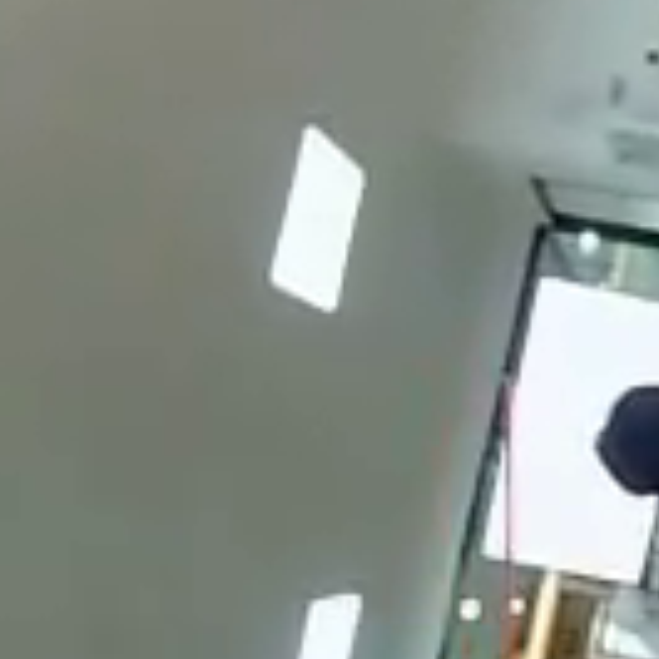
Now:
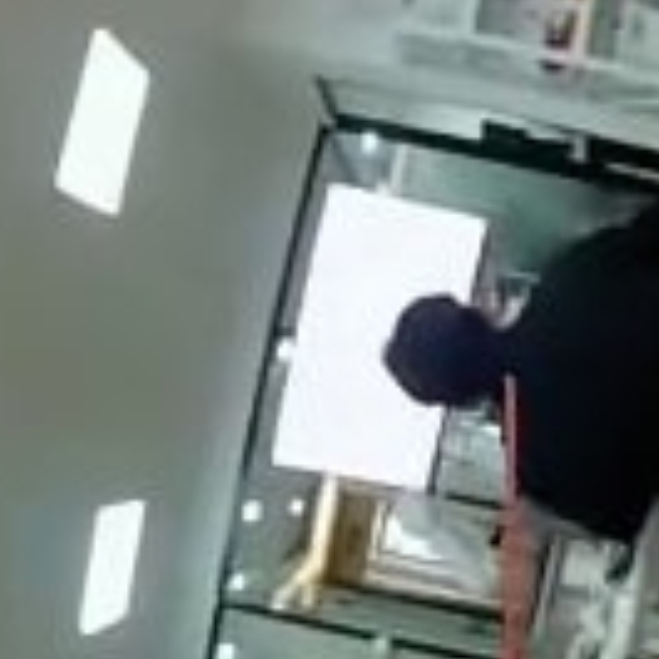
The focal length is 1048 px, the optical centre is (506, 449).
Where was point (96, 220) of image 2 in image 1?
[311, 315]
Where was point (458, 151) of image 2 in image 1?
out of view
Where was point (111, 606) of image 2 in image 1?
out of view
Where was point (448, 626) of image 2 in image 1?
out of view
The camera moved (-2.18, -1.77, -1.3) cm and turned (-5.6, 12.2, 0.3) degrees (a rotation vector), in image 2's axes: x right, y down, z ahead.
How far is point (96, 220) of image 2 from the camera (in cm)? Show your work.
In image 1: (311, 315)
Lens distortion: too large to triangulate
Estimated depth ≈ 353.2 cm
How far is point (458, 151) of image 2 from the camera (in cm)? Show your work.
In image 1: out of view, so can't triangulate
Estimated depth ≈ 555.5 cm
